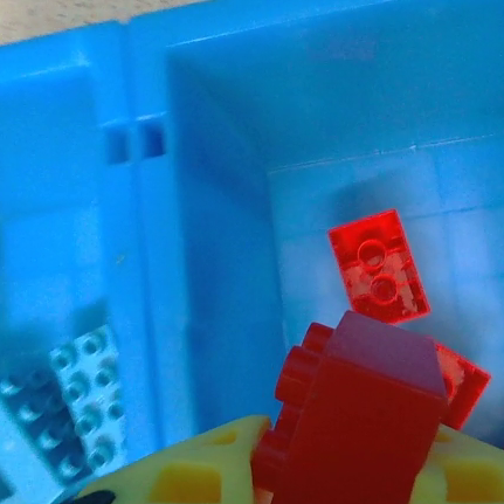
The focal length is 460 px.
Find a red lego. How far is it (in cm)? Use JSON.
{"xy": [356, 441], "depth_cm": 7.0}
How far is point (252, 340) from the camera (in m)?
0.171
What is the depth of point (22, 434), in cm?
20.2
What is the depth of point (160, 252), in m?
0.121
